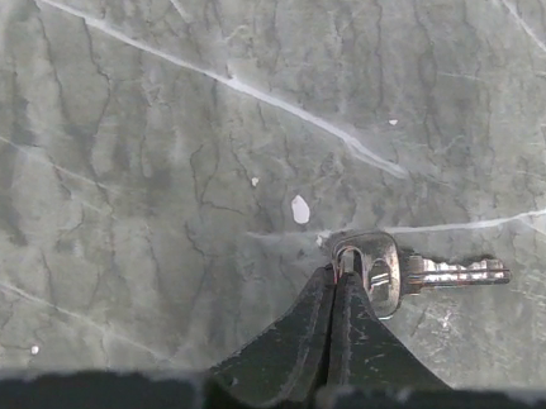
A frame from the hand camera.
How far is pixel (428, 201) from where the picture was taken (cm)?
15.9
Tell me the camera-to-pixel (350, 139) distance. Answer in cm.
16.1
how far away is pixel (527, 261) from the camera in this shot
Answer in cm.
15.7
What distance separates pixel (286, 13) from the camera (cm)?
16.4
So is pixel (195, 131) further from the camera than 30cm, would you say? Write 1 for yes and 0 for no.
0
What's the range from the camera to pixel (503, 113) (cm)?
16.0
